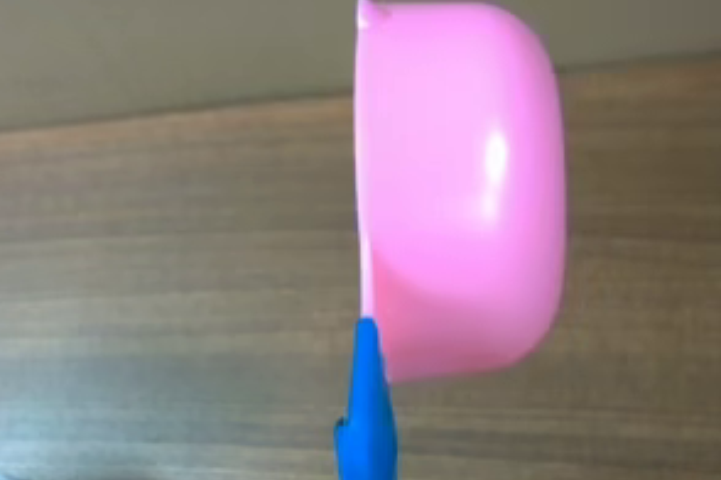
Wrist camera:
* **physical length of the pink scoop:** 2.5 inches.
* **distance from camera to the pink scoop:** 4.8 inches.
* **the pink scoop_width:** 1.3 inches.
